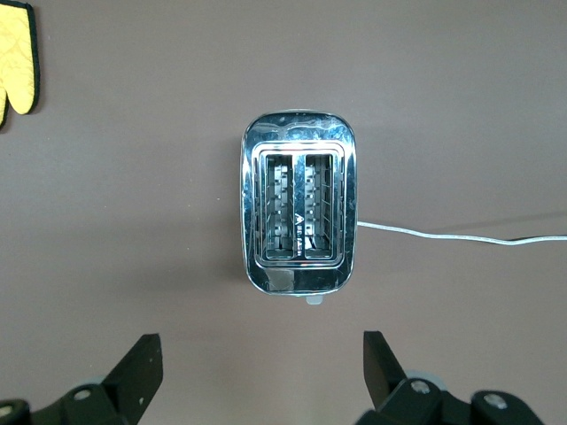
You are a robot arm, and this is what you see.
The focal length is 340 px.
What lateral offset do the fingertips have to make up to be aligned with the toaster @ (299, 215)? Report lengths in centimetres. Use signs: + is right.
3.1
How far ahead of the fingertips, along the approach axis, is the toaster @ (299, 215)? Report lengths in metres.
0.301
